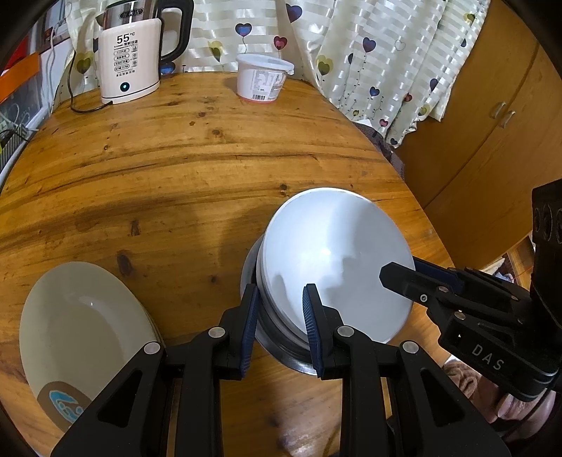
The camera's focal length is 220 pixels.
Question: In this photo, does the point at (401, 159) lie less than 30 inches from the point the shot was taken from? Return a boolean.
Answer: False

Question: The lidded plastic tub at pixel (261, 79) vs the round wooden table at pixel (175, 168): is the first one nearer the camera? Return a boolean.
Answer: False

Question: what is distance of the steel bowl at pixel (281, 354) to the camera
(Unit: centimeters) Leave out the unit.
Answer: 12

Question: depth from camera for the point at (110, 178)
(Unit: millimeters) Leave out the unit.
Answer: 198

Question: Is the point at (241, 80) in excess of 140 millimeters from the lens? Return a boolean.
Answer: True

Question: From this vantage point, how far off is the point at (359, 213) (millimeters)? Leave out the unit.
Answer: 164

